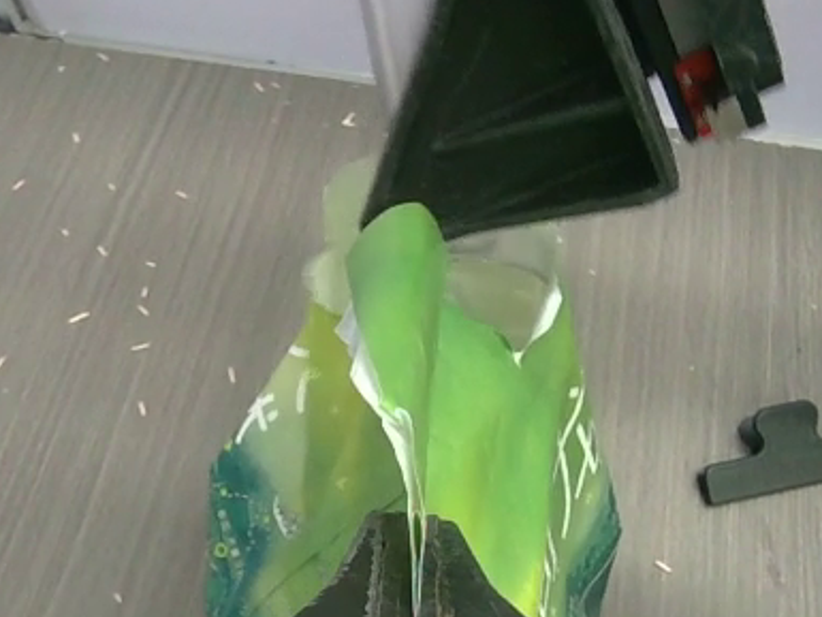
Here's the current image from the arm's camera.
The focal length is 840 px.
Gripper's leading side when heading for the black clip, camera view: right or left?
right

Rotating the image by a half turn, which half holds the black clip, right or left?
left

